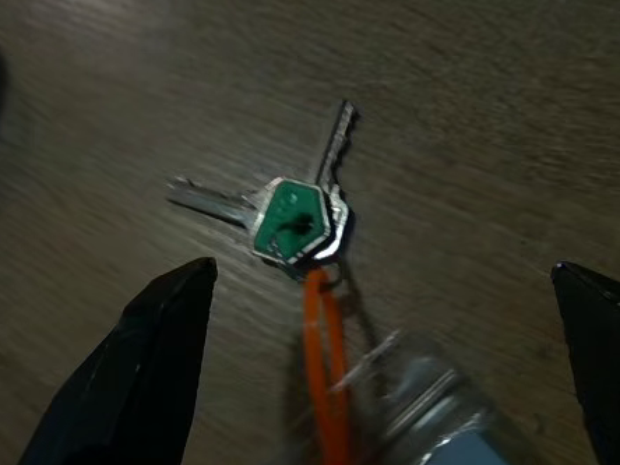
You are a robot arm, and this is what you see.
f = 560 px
What's the z-distance of the keys located at (x=291, y=212) from the camera?
Options: 81 mm | 147 mm
147 mm
Give an estimate of the distance between point (x=141, y=173) and the keys located at (x=291, y=212).
Options: 40 mm | 57 mm | 28 mm | 20 mm
57 mm
From point (x=440, y=52), how far is point (x=232, y=224)?
Options: 39 mm | 296 mm | 77 mm | 151 mm
77 mm
When you look at this photo, can you tell me which of the two, point (x=264, y=328) or point (x=613, y=324), is positioned farther away from the camera that took it?
Options: point (x=264, y=328) | point (x=613, y=324)
point (x=264, y=328)
Between point (x=141, y=173) and point (x=468, y=151), which is at greater depth?
Options: point (x=141, y=173) | point (x=468, y=151)
point (x=141, y=173)
